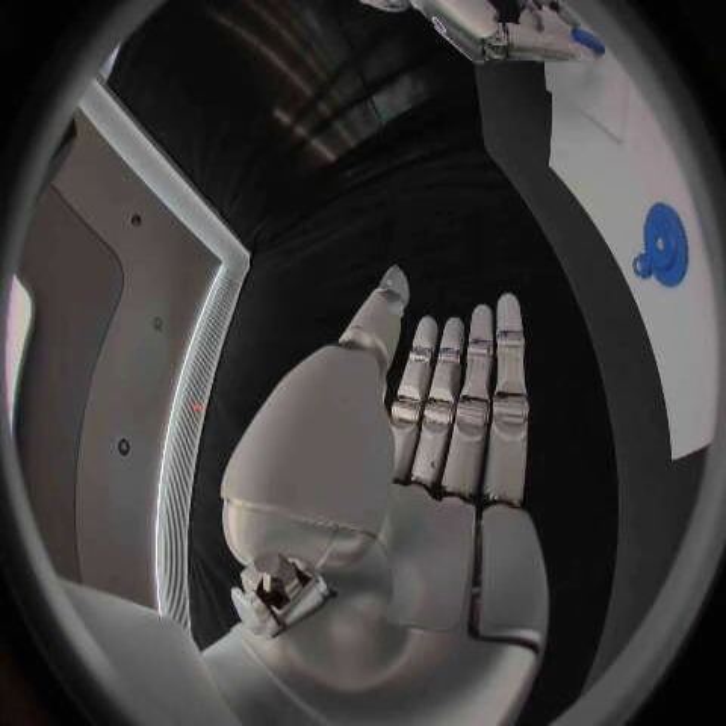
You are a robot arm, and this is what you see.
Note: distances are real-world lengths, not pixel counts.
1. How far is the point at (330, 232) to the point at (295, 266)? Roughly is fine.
about 0.26 m
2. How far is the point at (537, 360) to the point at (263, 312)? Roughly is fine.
about 1.32 m
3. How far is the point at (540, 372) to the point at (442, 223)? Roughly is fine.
about 0.53 m
